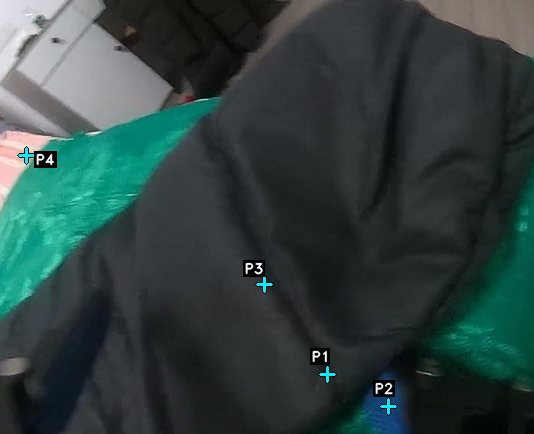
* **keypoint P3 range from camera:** 0.113 m.
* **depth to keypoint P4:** 1.100 m.
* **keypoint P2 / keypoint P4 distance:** 1.406 m.
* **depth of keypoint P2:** 0.080 m.
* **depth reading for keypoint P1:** 0.098 m.
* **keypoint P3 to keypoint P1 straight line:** 0.035 m.
